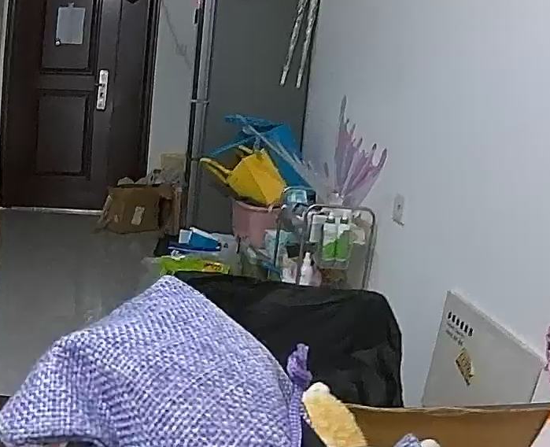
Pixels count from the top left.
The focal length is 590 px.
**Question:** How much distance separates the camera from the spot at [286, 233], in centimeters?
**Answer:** In this image, the depth of the spot at [286, 233] is roughly 217.3 cm.

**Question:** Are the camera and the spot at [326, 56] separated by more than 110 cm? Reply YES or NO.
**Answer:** YES

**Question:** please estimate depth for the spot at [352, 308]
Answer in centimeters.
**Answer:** Along the camera's viewing axis, the spot at [352, 308] is 112.5 cm out.

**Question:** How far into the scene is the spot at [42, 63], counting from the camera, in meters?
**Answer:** The range from the camera to the spot at [42, 63] is 4.153 m.

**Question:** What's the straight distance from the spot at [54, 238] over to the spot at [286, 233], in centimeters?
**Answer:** The spot at [54, 238] and the spot at [286, 233] are 212.2 cm apart.

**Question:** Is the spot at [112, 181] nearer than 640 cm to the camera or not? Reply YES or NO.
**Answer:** YES

